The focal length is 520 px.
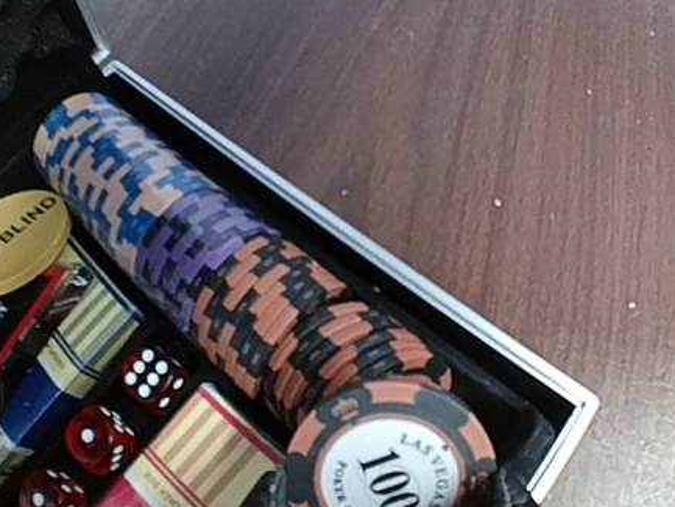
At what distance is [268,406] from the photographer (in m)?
0.128

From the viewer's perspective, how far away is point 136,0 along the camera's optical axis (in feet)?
0.846

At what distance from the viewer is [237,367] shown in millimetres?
126

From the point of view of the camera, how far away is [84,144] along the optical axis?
0.499 ft

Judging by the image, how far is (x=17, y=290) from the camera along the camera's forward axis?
141mm

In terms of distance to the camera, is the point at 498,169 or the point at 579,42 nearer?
the point at 498,169

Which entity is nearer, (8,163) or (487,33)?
(8,163)

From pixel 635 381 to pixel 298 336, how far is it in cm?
11.0

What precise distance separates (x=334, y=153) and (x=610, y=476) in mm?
148

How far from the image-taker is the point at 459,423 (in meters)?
0.089

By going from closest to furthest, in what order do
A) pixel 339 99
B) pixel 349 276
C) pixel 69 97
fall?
pixel 349 276, pixel 69 97, pixel 339 99

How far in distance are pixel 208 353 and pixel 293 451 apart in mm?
49

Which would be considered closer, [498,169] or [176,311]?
[176,311]

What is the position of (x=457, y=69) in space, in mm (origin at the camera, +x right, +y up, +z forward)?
(51, 79, 211)

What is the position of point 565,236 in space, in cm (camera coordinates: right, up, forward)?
(8.0, 0.6, 17.2)

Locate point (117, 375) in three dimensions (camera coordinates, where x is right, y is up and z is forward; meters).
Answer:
(-0.067, -0.037, 0.148)

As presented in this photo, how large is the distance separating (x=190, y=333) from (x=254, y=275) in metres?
0.025

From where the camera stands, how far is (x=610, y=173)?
182 mm

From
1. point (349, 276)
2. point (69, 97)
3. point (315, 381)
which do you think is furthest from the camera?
point (69, 97)

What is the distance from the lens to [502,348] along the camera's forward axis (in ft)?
0.411

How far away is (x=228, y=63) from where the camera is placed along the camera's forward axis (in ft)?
0.736

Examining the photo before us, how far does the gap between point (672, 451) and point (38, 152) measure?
0.763 ft

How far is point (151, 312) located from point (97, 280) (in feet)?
0.068
